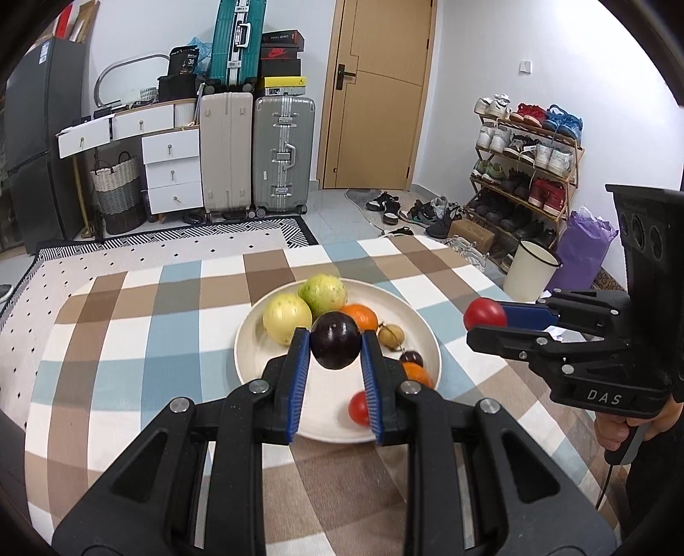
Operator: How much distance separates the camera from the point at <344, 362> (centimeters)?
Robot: Depth: 11.9 centimeters.
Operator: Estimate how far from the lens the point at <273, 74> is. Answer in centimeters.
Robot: I'd say 139.0 centimeters.
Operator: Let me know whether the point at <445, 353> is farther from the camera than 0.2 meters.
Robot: yes
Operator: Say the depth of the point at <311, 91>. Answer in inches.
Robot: I'd estimate 74.7 inches.
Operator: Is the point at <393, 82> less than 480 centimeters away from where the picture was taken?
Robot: yes
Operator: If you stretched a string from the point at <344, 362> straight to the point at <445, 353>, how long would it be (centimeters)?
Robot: About 27.0 centimeters.
